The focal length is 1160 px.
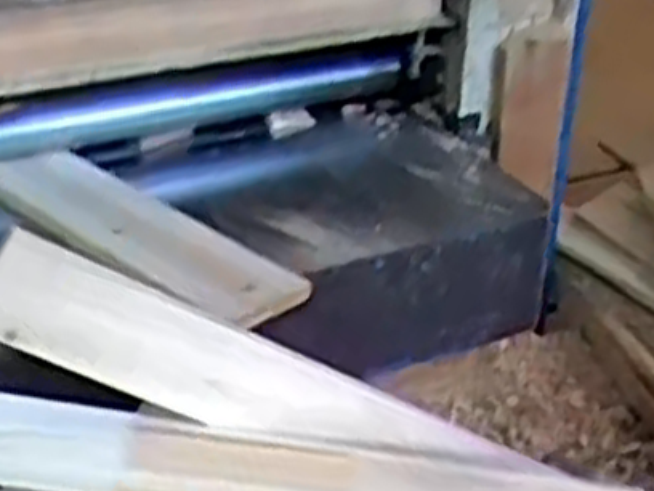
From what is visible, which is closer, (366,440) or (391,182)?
(366,440)

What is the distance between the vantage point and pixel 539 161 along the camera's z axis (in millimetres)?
1211

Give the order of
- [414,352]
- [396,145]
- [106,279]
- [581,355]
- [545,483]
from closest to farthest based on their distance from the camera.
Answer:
[106,279] → [545,483] → [414,352] → [396,145] → [581,355]

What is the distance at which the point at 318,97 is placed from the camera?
1.11 metres

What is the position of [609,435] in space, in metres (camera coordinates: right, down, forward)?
(0.268, 0.180, 1.104)

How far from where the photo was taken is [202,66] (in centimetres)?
99.3

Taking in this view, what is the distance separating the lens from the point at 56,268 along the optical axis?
733 mm

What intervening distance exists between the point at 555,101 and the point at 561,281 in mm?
210

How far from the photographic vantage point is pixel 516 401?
1.14m

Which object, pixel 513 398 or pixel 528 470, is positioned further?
pixel 513 398

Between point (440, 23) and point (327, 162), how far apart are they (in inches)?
6.62

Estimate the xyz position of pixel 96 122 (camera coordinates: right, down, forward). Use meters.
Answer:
(-0.198, -0.106, 1.002)

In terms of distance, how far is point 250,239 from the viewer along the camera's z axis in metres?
0.89

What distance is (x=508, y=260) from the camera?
964 millimetres

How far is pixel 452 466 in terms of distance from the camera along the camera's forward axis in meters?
0.82

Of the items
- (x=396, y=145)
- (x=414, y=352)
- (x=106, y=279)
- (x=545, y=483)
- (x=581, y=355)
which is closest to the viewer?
(x=106, y=279)

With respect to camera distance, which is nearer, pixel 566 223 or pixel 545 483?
pixel 545 483

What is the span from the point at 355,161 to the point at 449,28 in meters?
0.16

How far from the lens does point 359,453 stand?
79.6 centimetres

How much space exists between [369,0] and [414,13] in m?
0.05

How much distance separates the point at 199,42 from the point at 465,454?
403 millimetres

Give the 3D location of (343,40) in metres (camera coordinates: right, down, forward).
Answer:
(0.015, -0.180, 1.025)

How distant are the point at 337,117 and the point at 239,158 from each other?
4.65 inches
